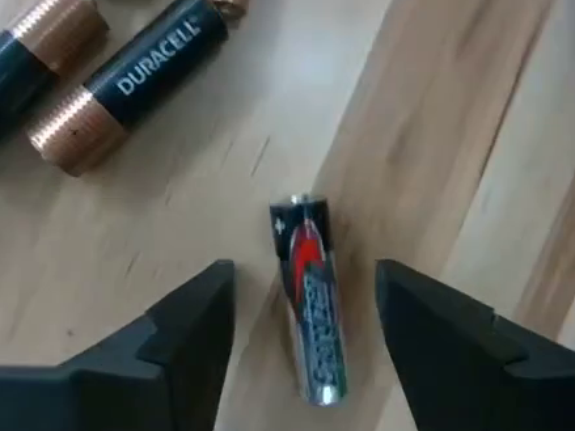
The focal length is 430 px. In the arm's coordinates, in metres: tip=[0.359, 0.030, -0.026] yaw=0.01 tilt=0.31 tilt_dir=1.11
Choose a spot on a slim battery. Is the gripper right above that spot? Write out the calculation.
Slim battery: pixel (309, 295)
Spot straight below the gripper: (311, 280)
Gap right in the image: about -0.006 m
Gap up in the image: about 0.003 m
Image right, in the arm's axes = (cos(yaw), sin(yaw)) = (cos(0.01), sin(0.01)) = (1.000, 0.010)
Image up, in the arm's axes = (-sin(yaw), cos(yaw)) = (-0.010, 1.000)
Move = gap right * image right + gap up * image up = -0.006 * (1.000, 0.010) + 0.003 * (-0.010, 1.000) = (-0.006, 0.003) m
Goal = tip + move = (0.359, 0.030) + (-0.006, 0.003) = (0.353, 0.033) m
Length of the move = sqrt((-0.006)^2 + 0.003^2) = 0.007 m
Lined up (within 0.02 m)? 0.007 < 0.02, so yes
